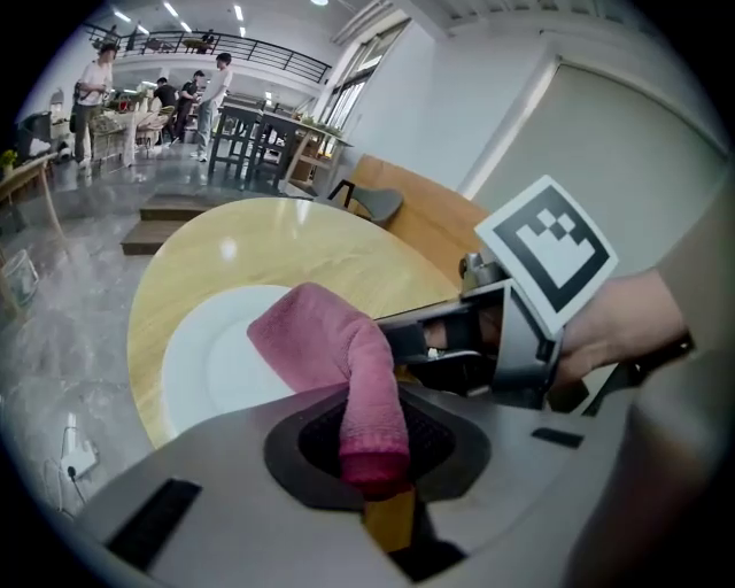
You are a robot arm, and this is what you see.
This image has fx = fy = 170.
**Give a pixel on the pink cloth, and its distance along the optical axis in inches.**
327,345, 3.9 inches

**I'm trying to tell which is farther from the camera, point 345,238 or point 374,151.**
Point 374,151.

**Estimate how far from the lens point 378,169 is.**
About 52.0 inches.

